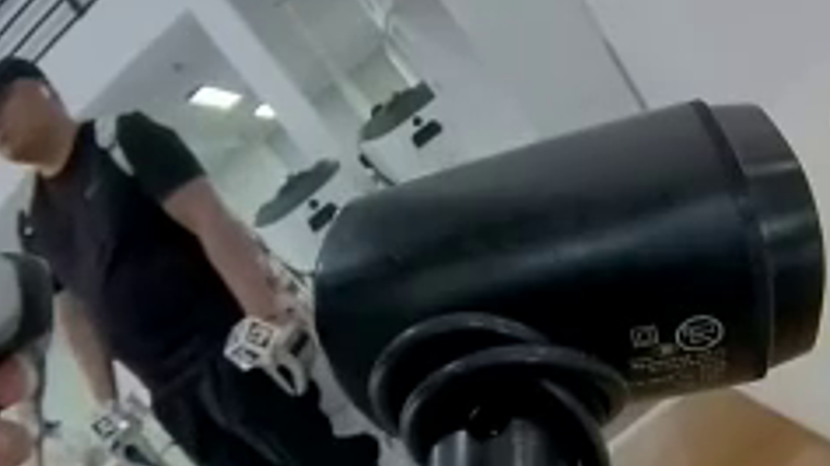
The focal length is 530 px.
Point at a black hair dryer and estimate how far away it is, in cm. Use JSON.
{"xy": [576, 271], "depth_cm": 11.3}
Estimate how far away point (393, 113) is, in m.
2.265
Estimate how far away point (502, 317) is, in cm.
11.7
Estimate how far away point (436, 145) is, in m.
2.296
